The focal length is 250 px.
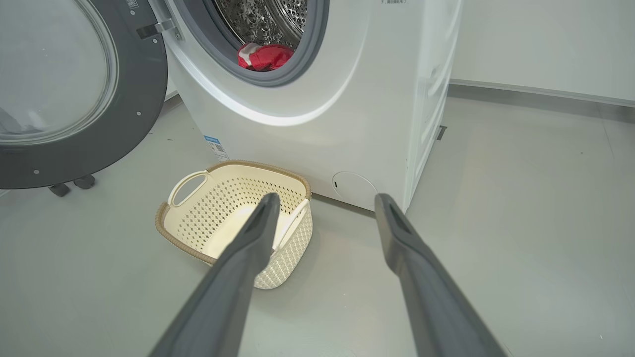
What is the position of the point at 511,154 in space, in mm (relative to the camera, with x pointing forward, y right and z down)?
(622, 507, -55)

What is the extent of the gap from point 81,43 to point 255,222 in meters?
0.500

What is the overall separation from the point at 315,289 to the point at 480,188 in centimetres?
43.8

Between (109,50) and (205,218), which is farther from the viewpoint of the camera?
(205,218)

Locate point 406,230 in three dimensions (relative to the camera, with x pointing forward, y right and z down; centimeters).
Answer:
(8.3, 3.0, 1.8)

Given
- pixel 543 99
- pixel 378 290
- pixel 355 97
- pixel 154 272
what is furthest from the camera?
pixel 543 99

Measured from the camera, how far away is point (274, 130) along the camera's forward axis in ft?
1.632

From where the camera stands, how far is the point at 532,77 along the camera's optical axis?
0.693 metres

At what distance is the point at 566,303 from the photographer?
1.215 ft

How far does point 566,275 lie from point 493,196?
7.64 inches

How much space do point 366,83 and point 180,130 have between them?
954mm

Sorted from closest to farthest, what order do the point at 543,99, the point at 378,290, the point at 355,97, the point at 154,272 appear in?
1. the point at 355,97
2. the point at 378,290
3. the point at 154,272
4. the point at 543,99

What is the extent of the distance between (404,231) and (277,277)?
0.389 meters

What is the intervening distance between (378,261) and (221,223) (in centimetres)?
37.0

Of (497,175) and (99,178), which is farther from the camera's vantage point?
(99,178)

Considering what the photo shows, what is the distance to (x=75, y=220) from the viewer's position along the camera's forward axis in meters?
0.706

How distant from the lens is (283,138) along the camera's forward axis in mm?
501

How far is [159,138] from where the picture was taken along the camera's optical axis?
1019 mm

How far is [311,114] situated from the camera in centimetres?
43.4

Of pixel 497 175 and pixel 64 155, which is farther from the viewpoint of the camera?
pixel 497 175

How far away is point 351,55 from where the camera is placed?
32.5 cm

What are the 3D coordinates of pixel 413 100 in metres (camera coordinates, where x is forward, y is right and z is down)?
(0.312, 0.125, -0.097)

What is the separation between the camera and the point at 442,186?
584mm
